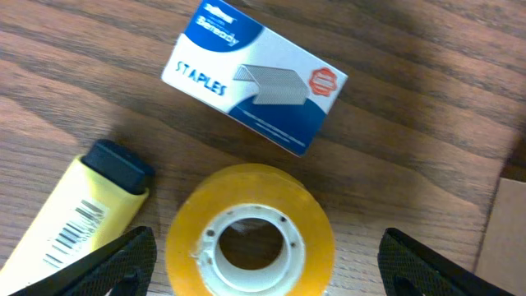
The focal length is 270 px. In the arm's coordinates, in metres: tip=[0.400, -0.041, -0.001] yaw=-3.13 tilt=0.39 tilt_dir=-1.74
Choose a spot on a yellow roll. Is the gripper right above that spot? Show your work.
Yellow roll: pixel (251, 190)
Spot straight below the gripper: (260, 232)
Offset right in the picture ≈ -0.005 m
Offset up in the picture ≈ 0.022 m
Picture right, in the arm's axes = (cos(yaw), sin(yaw)) = (cos(-3.13), sin(-3.13)) = (-1.000, -0.012)
Picture up, in the arm's axes = (-sin(yaw), cos(yaw)) = (0.012, -1.000)
Move = offset right · picture right + offset up · picture up = -0.005 · (-1.000, -0.012) + 0.022 · (0.012, -1.000) = (0.005, -0.022) m
Target = tip + move = (0.400, -0.041) + (0.005, -0.022) = (0.405, -0.063) m
Length of the move = √(0.005² + (-0.022)²) = 0.023 m
Lined up (within 0.02 m)? 0.023 ≥ 0.02, so no
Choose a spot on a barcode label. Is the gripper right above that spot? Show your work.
Barcode label: pixel (70, 242)
Spot straight below the gripper: (260, 232)
Offset right in the picture ≈ -0.063 m
Offset up in the picture ≈ 0.004 m
Picture right, in the arm's axes = (cos(yaw), sin(yaw)) = (cos(-3.13), sin(-3.13)) = (-1.000, -0.012)
Picture up, in the arm's axes = (-sin(yaw), cos(yaw)) = (0.012, -1.000)
Move = offset right · picture right + offset up · picture up = -0.063 · (-1.000, -0.012) + 0.004 · (0.012, -1.000) = (0.063, -0.003) m
Target = tip + move = (0.400, -0.041) + (0.063, -0.003) = (0.463, -0.044) m
Length of the move = √(0.063² + (-0.003)²) = 0.063 m
Lined up (within 0.02 m)? 0.063 ≥ 0.02, so no
